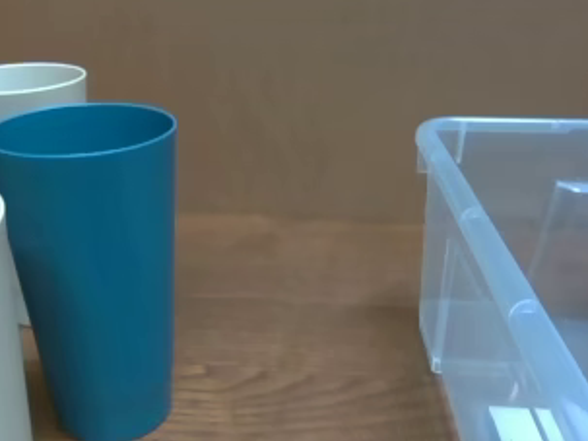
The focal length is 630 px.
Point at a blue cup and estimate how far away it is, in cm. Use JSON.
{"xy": [82, 156], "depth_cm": 25.4}
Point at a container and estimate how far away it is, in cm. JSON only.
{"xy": [555, 195], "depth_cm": 39.7}
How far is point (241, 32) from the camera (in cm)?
54.0
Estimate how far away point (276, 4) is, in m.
0.52
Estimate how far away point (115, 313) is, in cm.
30.2
